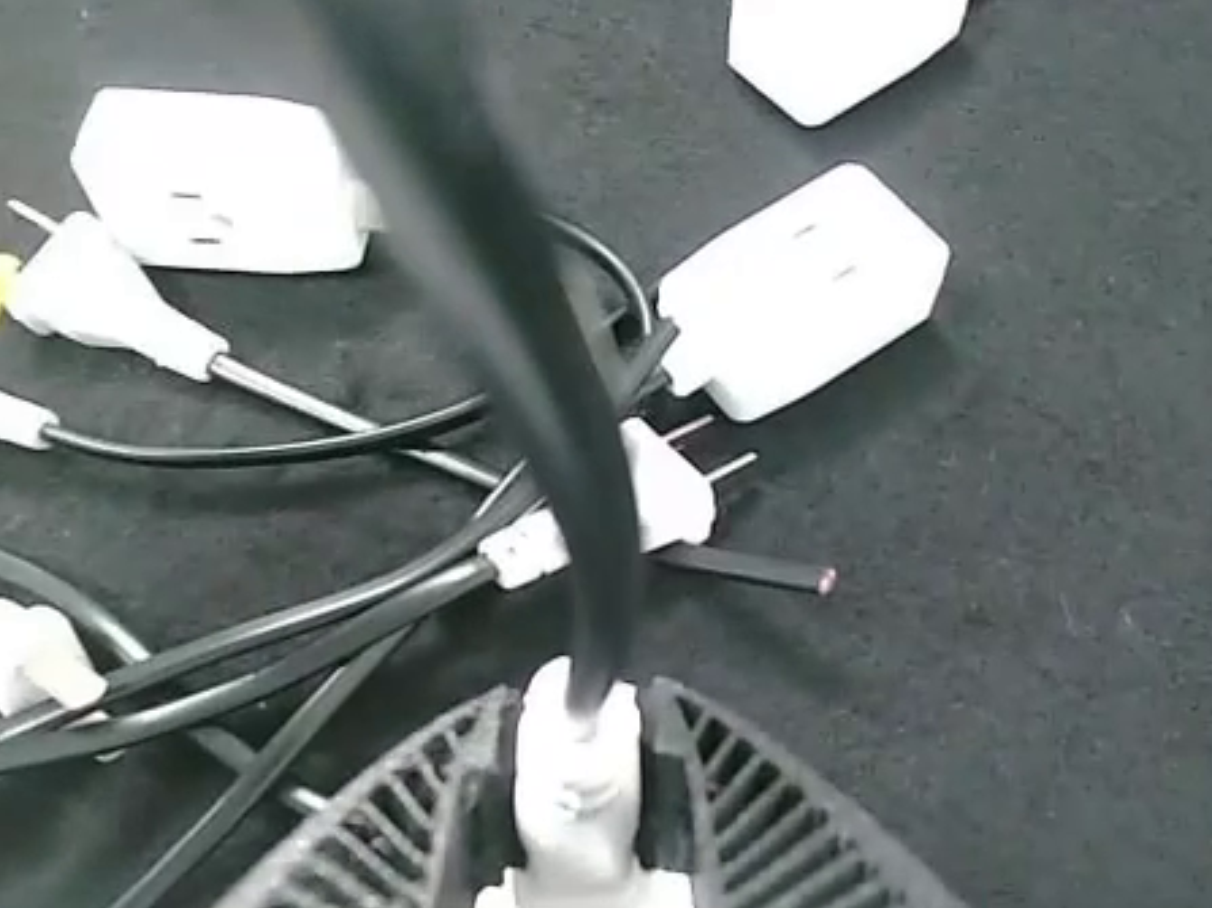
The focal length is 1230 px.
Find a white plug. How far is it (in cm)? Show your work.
Pixel: (836, 269)
Endpoints: (668, 374), (916, 219)
Size in the image = √((916 − 668)² + (374 − 219)²) = 292 px
True size ≈ 5.4 cm
Depth = focal length × true size / size in the image = 1230 × 5.4 / 292 = 22.7 cm
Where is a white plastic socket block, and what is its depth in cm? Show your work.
Pixel: (204, 180)
Endpoints: (218, 270), (229, 97)
Size in the image = √((229 − 218)² + (270 − 97)²) = 173 px
True size ≈ 3.2 cm
Depth = focal length × true size / size in the image = 1230 × 3.2 / 173 = 22.8 cm
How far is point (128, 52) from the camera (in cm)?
27.7
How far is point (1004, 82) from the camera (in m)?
0.271
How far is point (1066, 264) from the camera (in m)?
0.247
